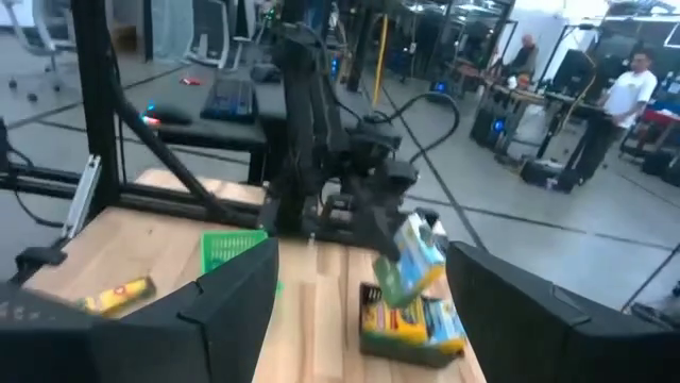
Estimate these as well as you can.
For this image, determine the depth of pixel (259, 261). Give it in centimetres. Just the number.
8.6
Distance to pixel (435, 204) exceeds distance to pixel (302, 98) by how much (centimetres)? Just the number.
232.9
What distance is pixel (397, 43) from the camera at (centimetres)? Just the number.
499.5
